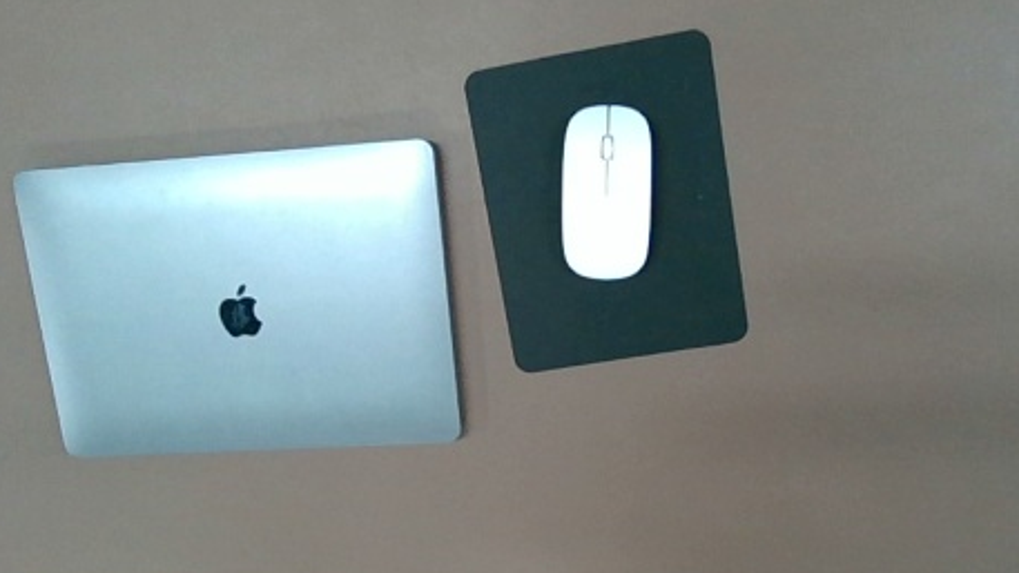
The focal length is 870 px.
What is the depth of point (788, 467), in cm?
61.6
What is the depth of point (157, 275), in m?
0.610
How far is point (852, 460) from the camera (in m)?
0.611
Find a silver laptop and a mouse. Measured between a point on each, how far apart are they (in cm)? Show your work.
Silver laptop: pixel (235, 302), depth: about 60.9 cm
Mouse: pixel (607, 175), depth: about 56.3 cm
Gap in the image plane: about 27.3 cm
Depth gap = 60.9 - 56.3 = 4.6 cm
Distance = sqrt(gap in the image plane^2 + depth gap^2) = sqrt(27.3^2 + 4.6^2) = 27.7 cm
